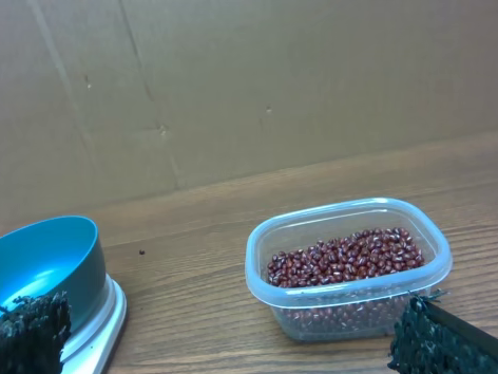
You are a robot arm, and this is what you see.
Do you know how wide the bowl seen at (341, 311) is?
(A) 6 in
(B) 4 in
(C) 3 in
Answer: A
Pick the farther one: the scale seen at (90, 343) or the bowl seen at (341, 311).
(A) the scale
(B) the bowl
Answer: A
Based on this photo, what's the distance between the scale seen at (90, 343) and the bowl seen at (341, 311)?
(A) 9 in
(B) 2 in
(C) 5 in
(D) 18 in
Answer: A
